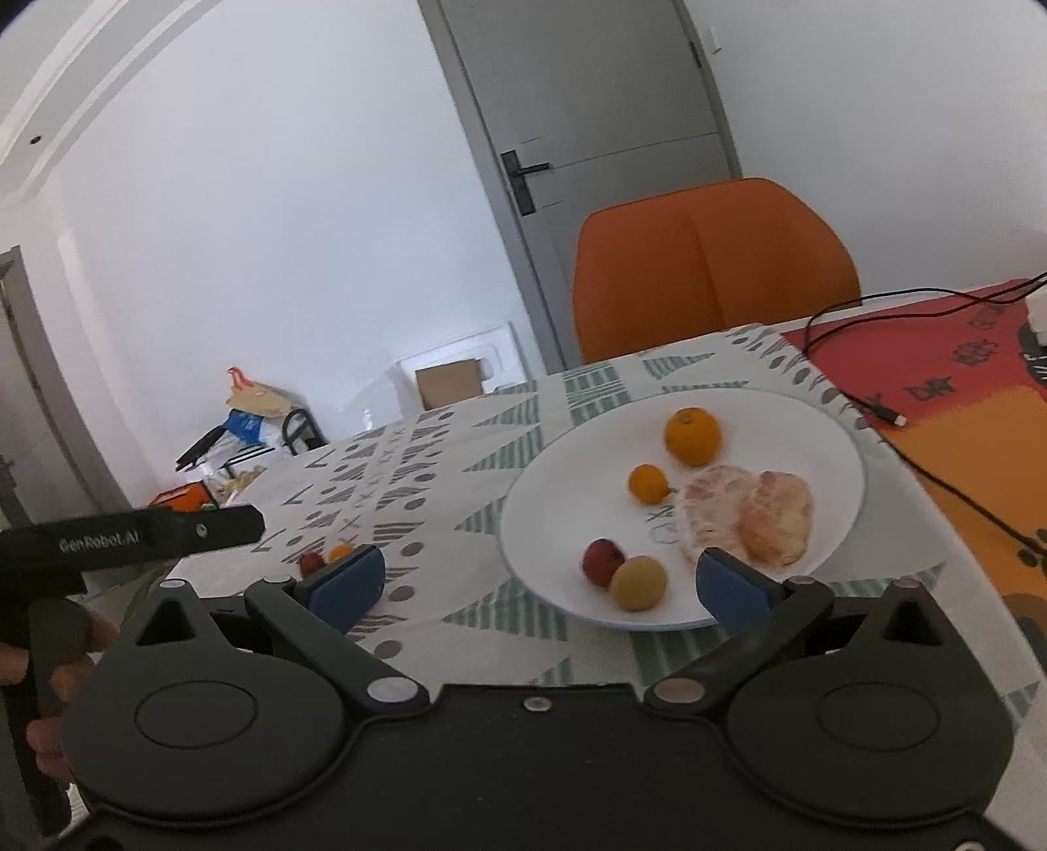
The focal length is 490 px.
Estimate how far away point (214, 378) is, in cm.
183.4
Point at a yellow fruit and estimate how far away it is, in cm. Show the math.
Pixel: (638, 582)
Endpoints: (618, 605), (660, 564)
Size in the image = √((660 − 618)² + (605 − 564)²) = 59 px
Physical size ≈ 2.8 cm
Depth = focal length × physical size ÷ size in the image = 490 × 2.8 ÷ 59 = 23.3 cm
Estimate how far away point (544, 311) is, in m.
1.69
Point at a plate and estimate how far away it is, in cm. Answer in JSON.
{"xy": [578, 491], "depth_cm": 31.1}
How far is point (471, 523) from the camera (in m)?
0.34
